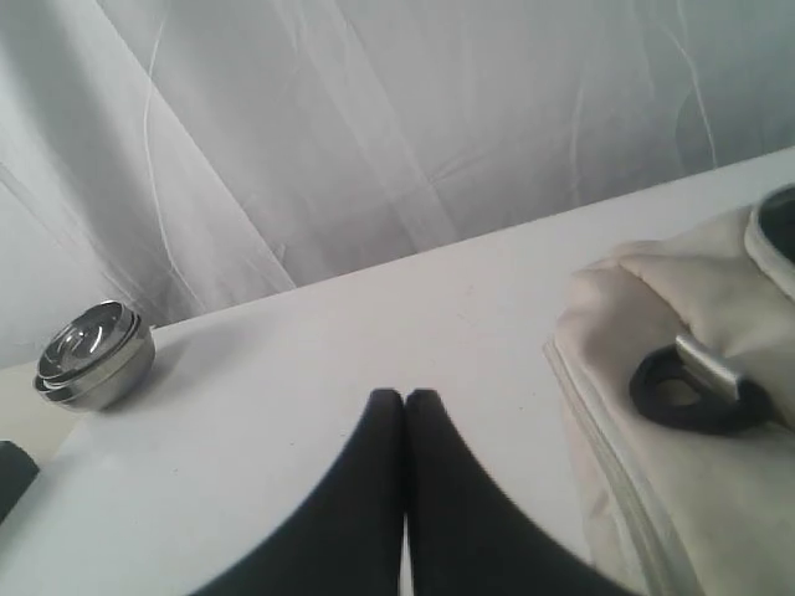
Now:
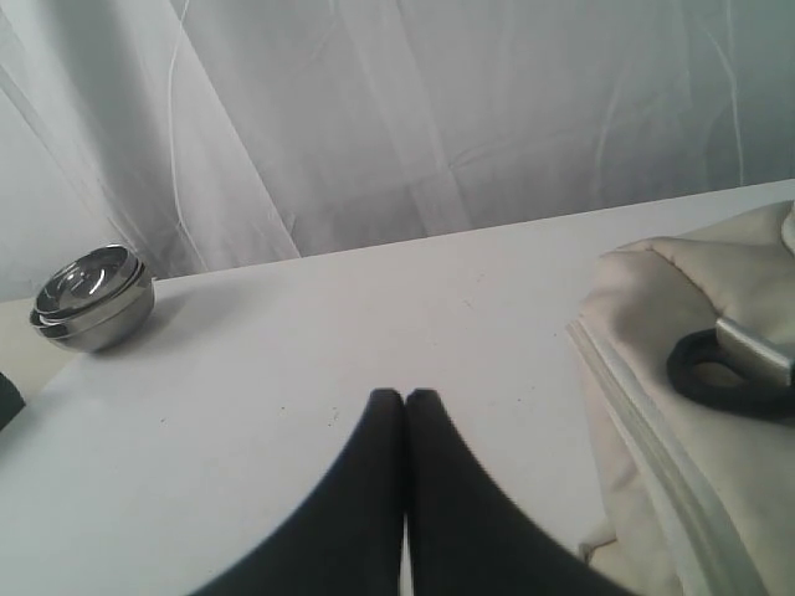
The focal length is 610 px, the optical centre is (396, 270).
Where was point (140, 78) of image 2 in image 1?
[116, 133]
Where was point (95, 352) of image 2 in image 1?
[102, 409]
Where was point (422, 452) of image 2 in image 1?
on the gripper
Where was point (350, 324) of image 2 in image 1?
[349, 351]
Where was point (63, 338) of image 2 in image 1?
[69, 400]
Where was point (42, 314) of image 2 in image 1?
[46, 379]
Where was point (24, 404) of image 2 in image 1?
[38, 470]
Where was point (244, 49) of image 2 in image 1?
[213, 93]
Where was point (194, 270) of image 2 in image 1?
[192, 311]
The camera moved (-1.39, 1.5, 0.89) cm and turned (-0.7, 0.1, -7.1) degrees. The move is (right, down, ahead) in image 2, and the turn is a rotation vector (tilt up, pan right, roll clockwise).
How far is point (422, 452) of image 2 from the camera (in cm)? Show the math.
Match in image 1: it moves with the camera, so can't triangulate
Depth by eye ≈ 9.1 cm
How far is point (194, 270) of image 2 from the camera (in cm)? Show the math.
Match in image 1: (192, 311)
Lens distortion: small
Corrected for the turn = (192, 311) rotated by (0.7, -0.1, 7.1) degrees = (188, 278)
Parallax in y = 278 − 270 = 8 px, too small to triangulate
Depth by eye ≈ 99.3 cm
